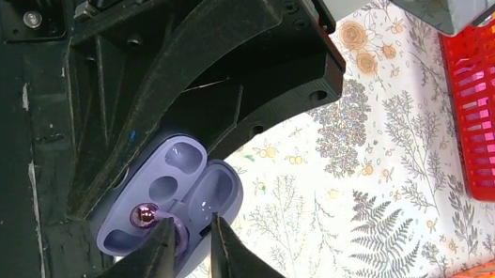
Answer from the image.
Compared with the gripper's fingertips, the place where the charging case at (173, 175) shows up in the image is higher.
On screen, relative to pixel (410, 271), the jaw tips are higher.
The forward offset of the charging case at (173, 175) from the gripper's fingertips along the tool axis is 2 centimetres.
